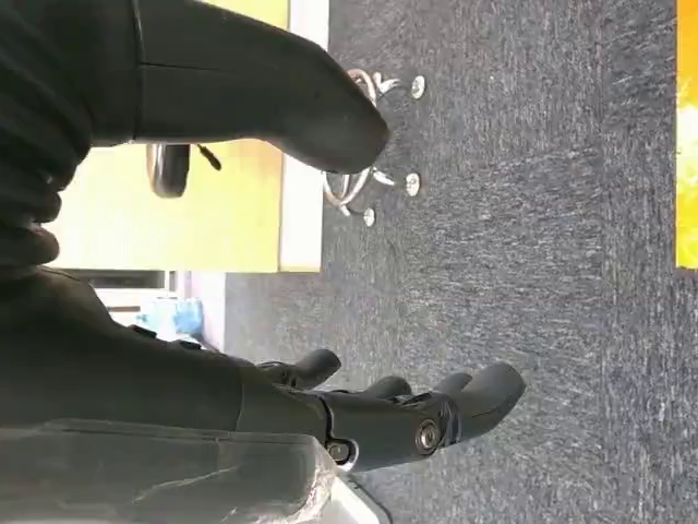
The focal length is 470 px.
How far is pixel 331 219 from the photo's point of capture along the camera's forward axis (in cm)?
134.2

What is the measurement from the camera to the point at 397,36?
105.2cm

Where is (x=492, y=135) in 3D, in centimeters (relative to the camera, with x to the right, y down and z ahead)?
(24.7, -21.7, 79.5)

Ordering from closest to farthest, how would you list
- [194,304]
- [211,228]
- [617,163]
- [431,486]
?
[617,163]
[431,486]
[211,228]
[194,304]

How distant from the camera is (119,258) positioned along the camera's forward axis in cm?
126.5

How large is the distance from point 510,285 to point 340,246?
61.1cm

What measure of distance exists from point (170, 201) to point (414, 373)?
0.785 meters

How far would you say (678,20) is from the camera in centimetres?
52.2

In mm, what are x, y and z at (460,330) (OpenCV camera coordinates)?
(210, 128, 869)

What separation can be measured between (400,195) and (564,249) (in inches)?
17.39

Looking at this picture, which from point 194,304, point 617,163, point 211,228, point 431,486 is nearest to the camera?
point 617,163

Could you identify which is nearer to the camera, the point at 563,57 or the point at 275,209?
the point at 563,57

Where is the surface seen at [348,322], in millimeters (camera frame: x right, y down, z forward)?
(1, 161, 1260)

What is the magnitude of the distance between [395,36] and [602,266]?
72.7 cm

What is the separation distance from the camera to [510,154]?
2.487 ft

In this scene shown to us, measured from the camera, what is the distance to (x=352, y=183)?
1228 millimetres

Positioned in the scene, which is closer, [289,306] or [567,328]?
[567,328]

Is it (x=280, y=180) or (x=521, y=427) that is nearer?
(x=521, y=427)

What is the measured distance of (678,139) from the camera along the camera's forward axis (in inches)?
20.51

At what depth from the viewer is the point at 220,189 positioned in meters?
1.331

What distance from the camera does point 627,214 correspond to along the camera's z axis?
0.580m

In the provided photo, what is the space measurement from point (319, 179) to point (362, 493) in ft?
2.871

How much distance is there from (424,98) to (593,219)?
0.476 meters
